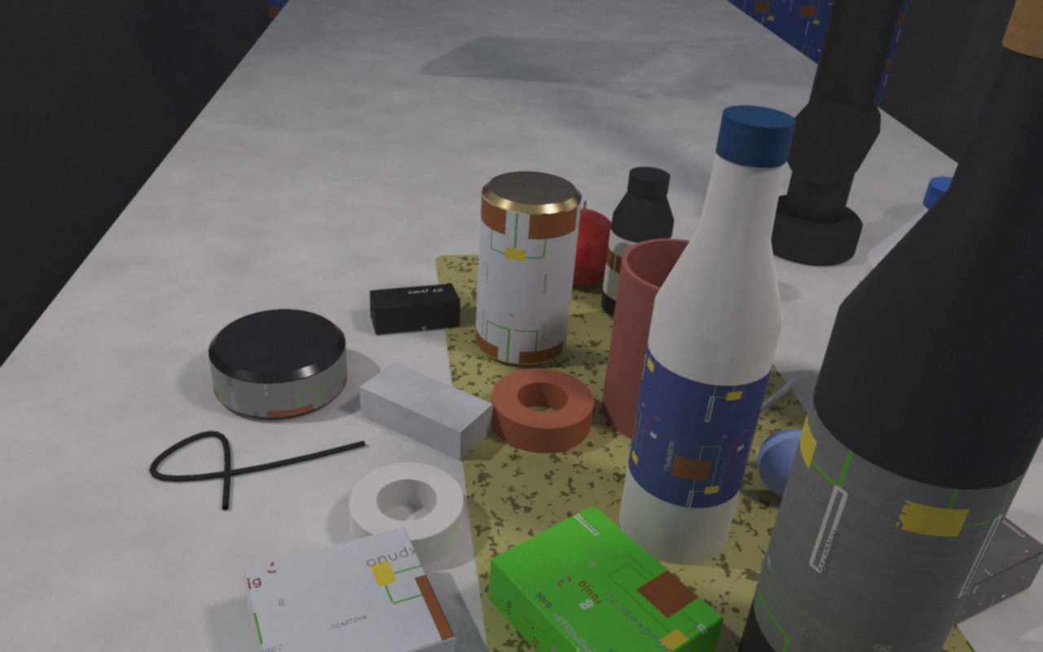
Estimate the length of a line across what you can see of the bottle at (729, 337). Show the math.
True size ≈ 5.7 cm
Endpoints: (652, 318), (775, 349)
Size in the image = sqrt((775 - 652)^2 + (349 - 318)^2) = 127 px
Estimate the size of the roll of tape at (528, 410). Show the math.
True size ≈ 6.1 cm
Endpoints: (492, 410), (591, 410)
Size in the image = 591 - 492 = 99 px
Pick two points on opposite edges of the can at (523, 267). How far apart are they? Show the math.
True size ≈ 6.3 cm
Endpoints: (479, 265), (573, 271)
Size in the image = sqrt((573 - 479)^2 + (271 - 265)^2) = 94 px
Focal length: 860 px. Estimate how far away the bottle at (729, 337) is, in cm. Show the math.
Distance = focal length * true size / size in the image = 860 * 5.7 / 127 = 38.6 cm
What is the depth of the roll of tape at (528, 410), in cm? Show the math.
Distance = focal length * true size / size in the image = 860 * 6.1 / 99 = 53.0 cm
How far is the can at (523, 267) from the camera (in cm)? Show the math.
Distance = focal length * true size / size in the image = 860 * 6.3 / 94 = 57.6 cm
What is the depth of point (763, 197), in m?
0.362
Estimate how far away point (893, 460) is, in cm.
28.9
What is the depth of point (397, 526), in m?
0.436
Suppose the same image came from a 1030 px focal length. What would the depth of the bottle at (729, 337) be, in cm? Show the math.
Distance = focal length * true size / size in the image = 1030 * 5.7 / 127 = 46.2 cm
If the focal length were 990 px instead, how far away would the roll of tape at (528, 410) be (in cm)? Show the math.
Distance = focal length * true size / size in the image = 990 * 6.1 / 99 = 61.0 cm
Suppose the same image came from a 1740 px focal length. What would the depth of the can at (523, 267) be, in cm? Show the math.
Distance = focal length * true size / size in the image = 1740 * 6.3 / 94 = 116.6 cm
